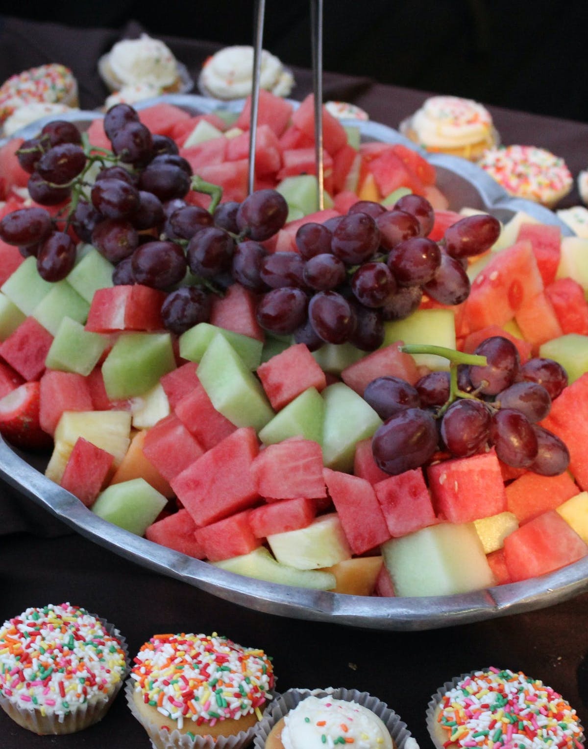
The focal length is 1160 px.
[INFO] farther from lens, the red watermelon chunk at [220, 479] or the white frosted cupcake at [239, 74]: The white frosted cupcake.
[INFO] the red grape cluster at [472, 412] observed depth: 42.7 cm.
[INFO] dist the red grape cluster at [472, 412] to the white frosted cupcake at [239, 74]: 47.3 cm.
